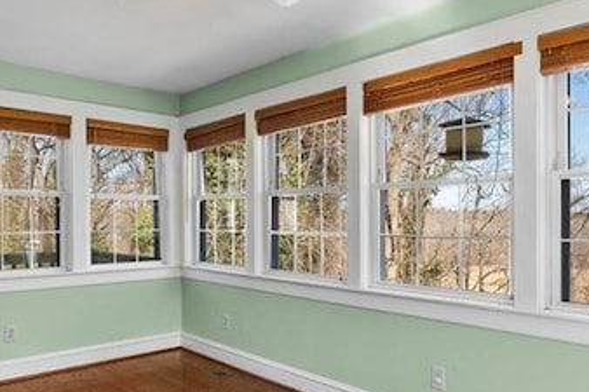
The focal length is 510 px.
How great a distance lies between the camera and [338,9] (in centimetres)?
305

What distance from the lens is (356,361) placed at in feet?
10.7

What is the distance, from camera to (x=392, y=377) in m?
3.04

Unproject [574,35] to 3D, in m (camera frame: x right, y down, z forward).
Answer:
(1.27, -0.72, 2.38)

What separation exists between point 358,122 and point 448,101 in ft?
1.91

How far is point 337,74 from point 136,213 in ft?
7.84

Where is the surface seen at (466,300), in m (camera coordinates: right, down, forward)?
(0.93, 0.57, 2.75)

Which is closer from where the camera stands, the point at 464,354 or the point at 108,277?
the point at 464,354

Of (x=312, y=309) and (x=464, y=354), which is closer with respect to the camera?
(x=464, y=354)

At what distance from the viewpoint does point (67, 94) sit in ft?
14.2

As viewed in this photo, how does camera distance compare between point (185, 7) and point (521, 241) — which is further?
point (185, 7)

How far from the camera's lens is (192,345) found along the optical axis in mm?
4727

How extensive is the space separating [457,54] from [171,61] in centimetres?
219

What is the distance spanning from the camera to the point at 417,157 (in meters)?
3.13

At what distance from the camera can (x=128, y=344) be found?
4534mm

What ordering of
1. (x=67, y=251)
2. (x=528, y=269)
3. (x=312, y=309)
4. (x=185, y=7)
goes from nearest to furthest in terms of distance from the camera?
(x=528, y=269) → (x=185, y=7) → (x=312, y=309) → (x=67, y=251)

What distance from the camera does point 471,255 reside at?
284cm

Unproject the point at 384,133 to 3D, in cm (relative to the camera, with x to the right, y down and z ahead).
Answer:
(57, -39, 331)

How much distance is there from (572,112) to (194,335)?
3621 mm

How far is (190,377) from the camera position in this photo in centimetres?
396

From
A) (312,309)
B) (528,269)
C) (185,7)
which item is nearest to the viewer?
(528,269)

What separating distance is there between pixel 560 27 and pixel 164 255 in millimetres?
3756

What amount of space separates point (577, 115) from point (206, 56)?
8.31 ft
